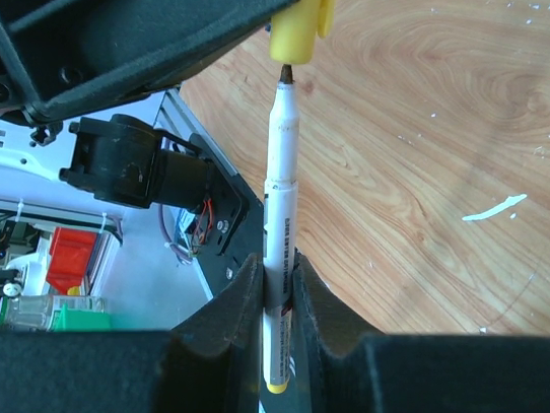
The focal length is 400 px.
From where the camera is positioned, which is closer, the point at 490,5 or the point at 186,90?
the point at 490,5

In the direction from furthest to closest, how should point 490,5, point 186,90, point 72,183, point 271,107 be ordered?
point 186,90 → point 271,107 → point 72,183 → point 490,5

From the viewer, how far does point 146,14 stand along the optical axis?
0.325 feet

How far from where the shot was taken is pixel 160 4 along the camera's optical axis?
0.315 feet

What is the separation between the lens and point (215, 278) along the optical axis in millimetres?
422

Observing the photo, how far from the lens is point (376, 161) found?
10.79 inches

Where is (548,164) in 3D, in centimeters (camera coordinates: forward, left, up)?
(18.5, -13.1, 2.0)

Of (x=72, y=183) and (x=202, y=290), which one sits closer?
(x=72, y=183)

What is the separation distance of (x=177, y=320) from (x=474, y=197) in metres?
0.39

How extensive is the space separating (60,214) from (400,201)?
2.188ft

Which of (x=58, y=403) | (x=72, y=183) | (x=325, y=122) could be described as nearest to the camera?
(x=58, y=403)

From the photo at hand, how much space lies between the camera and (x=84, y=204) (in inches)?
28.87

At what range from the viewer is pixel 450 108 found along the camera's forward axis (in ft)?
0.77

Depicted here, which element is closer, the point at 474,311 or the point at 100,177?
the point at 474,311

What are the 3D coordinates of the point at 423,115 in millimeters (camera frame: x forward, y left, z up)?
(249, -95, 58)

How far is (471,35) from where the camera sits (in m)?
0.23

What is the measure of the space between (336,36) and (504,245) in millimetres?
231

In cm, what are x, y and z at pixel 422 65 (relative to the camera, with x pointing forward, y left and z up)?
(25.8, -9.7, 9.3)

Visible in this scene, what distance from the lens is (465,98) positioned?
228mm

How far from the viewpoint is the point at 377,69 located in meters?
0.29

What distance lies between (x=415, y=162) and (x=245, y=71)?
0.29 m

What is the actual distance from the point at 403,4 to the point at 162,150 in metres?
0.27

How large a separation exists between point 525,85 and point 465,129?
0.04 meters
